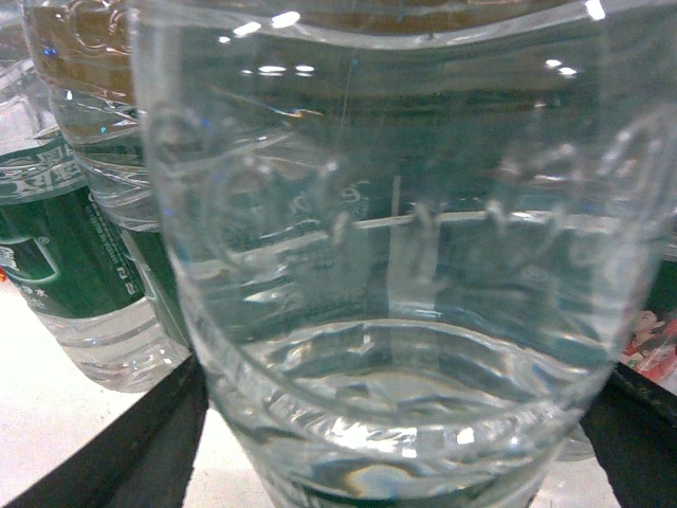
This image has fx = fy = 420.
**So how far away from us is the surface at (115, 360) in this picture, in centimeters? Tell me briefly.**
In camera coordinates, the surface at (115, 360) has a depth of 19.2 cm.

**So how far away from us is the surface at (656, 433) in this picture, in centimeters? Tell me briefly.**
In camera coordinates, the surface at (656, 433) has a depth of 7.2 cm.

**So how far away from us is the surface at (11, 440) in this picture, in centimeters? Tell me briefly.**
In camera coordinates, the surface at (11, 440) has a depth of 22.2 cm.

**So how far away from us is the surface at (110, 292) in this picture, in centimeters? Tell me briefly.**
In camera coordinates, the surface at (110, 292) has a depth of 16.5 cm.

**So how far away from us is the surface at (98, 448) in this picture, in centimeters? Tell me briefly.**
In camera coordinates, the surface at (98, 448) has a depth of 6.9 cm.

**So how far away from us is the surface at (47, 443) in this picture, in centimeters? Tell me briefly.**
In camera coordinates, the surface at (47, 443) has a depth of 22.0 cm.

